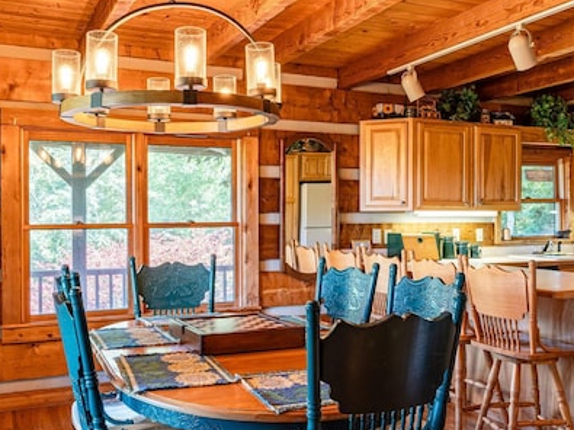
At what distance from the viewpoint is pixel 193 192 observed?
4835mm

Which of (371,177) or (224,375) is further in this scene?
(371,177)

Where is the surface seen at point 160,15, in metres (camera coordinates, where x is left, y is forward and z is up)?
(0.82, 4.06, 1.29)

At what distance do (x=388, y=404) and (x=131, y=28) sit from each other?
11.4 ft

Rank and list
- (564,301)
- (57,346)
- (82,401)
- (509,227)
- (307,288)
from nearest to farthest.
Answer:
(82,401) < (564,301) < (57,346) < (307,288) < (509,227)

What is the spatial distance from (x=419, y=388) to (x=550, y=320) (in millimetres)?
2291

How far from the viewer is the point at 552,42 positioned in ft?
14.3

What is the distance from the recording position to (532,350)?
10.4ft

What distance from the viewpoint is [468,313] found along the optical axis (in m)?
3.55

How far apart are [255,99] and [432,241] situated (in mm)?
3504

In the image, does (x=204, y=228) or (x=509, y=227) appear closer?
(x=204, y=228)

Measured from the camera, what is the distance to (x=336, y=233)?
5.25 m

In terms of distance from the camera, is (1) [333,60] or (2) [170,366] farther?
(1) [333,60]

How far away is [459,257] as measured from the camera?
3.48 m

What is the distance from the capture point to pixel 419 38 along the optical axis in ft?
14.5

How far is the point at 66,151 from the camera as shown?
444cm

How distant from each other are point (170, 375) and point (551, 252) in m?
5.15

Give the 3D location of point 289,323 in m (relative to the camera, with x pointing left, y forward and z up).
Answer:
(-0.01, 2.84, -0.49)

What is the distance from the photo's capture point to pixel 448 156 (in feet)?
17.5

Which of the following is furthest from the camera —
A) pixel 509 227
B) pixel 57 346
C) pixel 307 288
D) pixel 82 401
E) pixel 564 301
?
pixel 509 227

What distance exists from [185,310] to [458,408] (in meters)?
1.71

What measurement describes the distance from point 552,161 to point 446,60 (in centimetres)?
199

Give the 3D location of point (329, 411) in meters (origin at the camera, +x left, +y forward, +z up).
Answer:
(-0.12, 1.76, -0.56)
